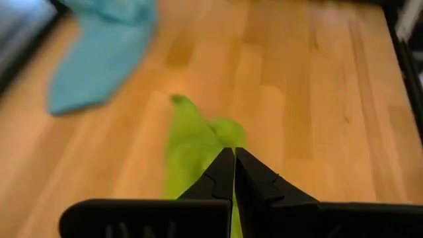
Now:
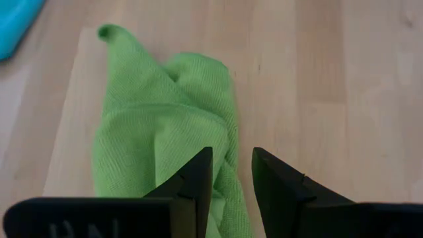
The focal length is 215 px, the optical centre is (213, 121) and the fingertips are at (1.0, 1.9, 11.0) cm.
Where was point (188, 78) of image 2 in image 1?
[222, 132]
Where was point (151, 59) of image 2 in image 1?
[201, 117]
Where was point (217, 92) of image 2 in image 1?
[238, 142]
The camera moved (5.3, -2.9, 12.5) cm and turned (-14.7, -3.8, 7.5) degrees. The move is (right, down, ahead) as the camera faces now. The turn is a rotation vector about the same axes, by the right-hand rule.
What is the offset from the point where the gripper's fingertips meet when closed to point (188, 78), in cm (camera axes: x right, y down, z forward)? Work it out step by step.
In image 1: (222, 132)
Lens distortion: small
With the camera's turn undone = (222, 132) rotated by (14.7, 3.8, -7.5) degrees = (234, 74)
Parallax in x = 234 - 188 = 46 px
Pixels from centre = 234 - 213 = 21 px
Depth = (focal length * move right - pixels from centre * move ahead) / parallax = (215 * 5.3 - 21 * 12.5) / 46 = (1139.5 - 262.5) / 46 = 877 / 46 = 19.1 cm
Right of the camera = (x - centre x) * depth / focal length = (188 - 213) * 19.1 / 215 = -2.2 cm
Down from the camera = (y - centre y) * depth / focal length = (78 - 121) * 19.1 / 215 = -3.8 cm
From the fingertips = (right, down, depth) - fingertips = (-2.2, -3.8, 19.1) - (1.0, 1.9, 11.0) = (-3.2, -5.7, 8.1) cm
Between the fingers? no
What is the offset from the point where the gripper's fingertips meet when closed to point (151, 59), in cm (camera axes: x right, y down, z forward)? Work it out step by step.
In image 1: (201, 117)
Lens distortion: small
With the camera's turn undone = (201, 117) rotated by (14.7, 3.8, -7.5) degrees = (211, 61)
Parallax in x = 211 - 151 = 60 px
Pixels from centre = 211 - 213 = -2 px
Depth = (focal length * move right - pixels from centre * move ahead) / parallax = (215 * 5.3 - (-2) * 12.5) / 60 = (1139.5 - (-25)) / 60 = 1164.5 / 60 = 19.4 cm
Right of the camera = (x - centre x) * depth / focal length = (151 - 213) * 19.4 / 215 = -5.6 cm
Down from the camera = (y - centre y) * depth / focal length = (59 - 121) * 19.4 / 215 = -5.6 cm
From the fingertips = (right, down, depth) - fingertips = (-5.6, -5.6, 19.4) - (1.0, 1.9, 11.0) = (-6.6, -7.5, 8.4) cm
Between the fingers? no
